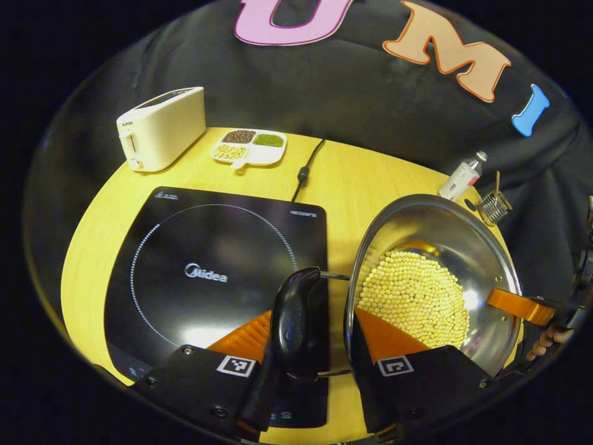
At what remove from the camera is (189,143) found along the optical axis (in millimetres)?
376

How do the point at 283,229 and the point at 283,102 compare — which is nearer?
the point at 283,229

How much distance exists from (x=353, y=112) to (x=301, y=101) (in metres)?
0.127

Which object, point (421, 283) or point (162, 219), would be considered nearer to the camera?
point (421, 283)

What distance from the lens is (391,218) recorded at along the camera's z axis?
0.153m

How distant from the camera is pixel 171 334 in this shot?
0.455 feet

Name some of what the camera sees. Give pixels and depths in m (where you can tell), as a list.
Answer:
- black induction cooktop (206, 259): 0.199 m
- cream toaster (162, 127)

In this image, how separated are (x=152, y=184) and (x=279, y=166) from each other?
266 mm

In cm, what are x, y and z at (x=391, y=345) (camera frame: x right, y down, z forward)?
(4.5, 7.0, 7.1)

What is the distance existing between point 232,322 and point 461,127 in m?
0.673

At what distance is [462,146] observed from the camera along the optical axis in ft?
1.277

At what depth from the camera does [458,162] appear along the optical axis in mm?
445

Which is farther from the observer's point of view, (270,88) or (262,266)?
(270,88)

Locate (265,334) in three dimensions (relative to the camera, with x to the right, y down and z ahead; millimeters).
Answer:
(-19, 70, 93)

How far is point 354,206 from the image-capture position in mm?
342

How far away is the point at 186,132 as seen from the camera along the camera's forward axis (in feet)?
1.132

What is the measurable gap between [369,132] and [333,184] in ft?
0.751

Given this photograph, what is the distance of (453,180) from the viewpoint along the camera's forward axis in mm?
360
